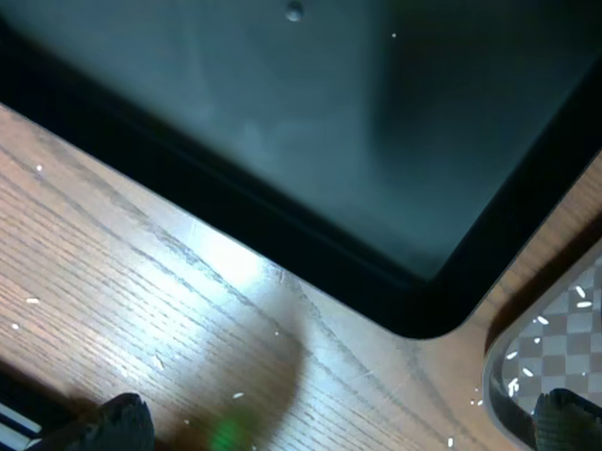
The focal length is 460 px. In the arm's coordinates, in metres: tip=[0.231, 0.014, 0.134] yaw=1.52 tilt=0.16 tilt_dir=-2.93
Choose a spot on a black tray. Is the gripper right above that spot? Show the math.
Black tray: at (374, 133)
Going straight down, the gripper lands at: (348, 237)
Error right in the image ≈ 0.010 m
Error up in the image ≈ 0.051 m
Image right, in the arm's axes = (cos(yaw), sin(yaw)) = (cos(1.52), sin(1.52)) = (0.051, 0.999)
Image up, in the arm's axes = (-sin(yaw), cos(yaw)) = (-0.999, 0.051)
Move = error right * image right + error up * image up = 0.010 * (0.051, 0.999) + 0.051 * (-0.999, 0.051) = (-0.050, 0.013) m
Target = tip + move = (0.231, 0.014) + (-0.050, 0.013) = (0.181, 0.027) m
Length of the move = sqrt((-0.050)^2 + 0.013^2) = 0.052 m
Lined up (within 0.02 m)? 0.052 >= 0.02, so no
